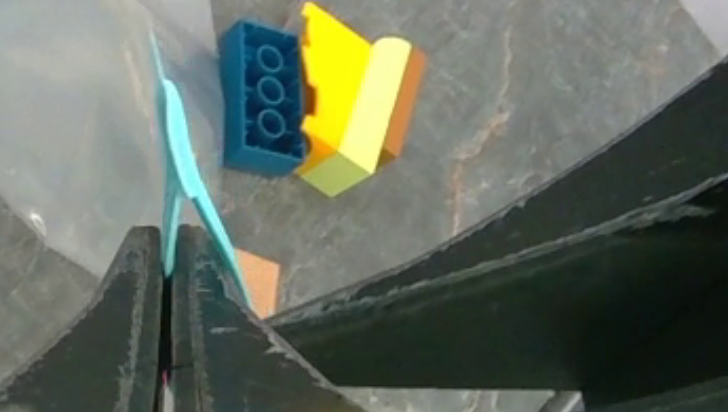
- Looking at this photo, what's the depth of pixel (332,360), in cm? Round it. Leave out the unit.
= 17
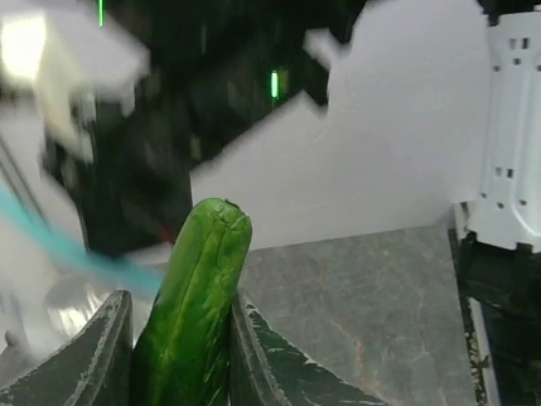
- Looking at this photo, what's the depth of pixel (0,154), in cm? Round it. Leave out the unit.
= 93
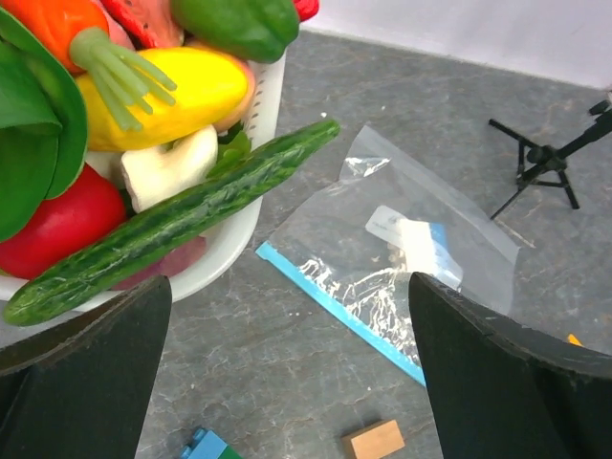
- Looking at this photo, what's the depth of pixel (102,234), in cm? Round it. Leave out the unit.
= 24
